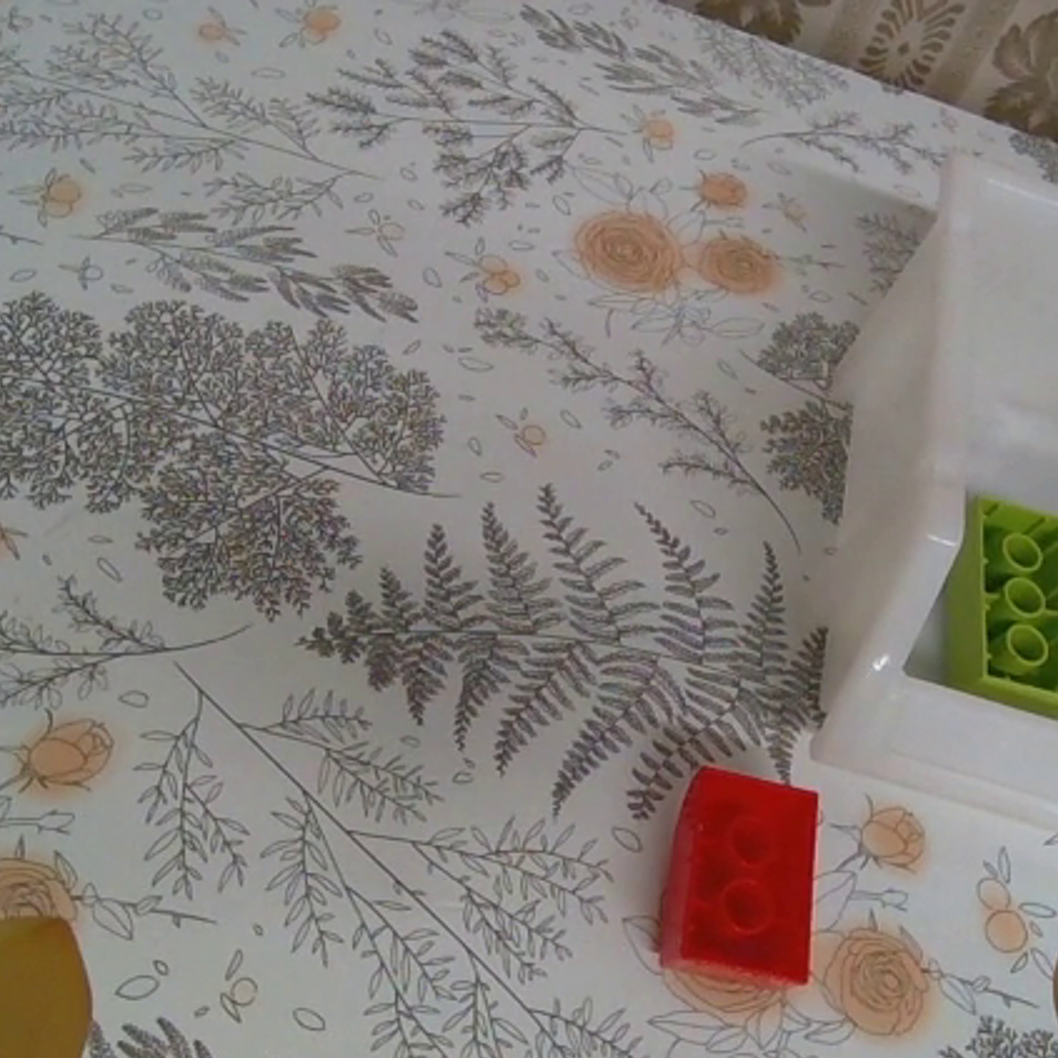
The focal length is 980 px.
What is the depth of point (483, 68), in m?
0.386
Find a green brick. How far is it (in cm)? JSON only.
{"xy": [1019, 599], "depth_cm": 29.7}
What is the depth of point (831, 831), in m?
0.272
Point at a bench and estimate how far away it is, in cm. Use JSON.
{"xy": [246, 376], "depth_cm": 30.2}
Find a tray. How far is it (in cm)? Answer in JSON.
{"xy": [906, 376], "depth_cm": 27.0}
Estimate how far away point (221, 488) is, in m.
0.283
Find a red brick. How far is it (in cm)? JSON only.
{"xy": [741, 866], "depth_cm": 24.1}
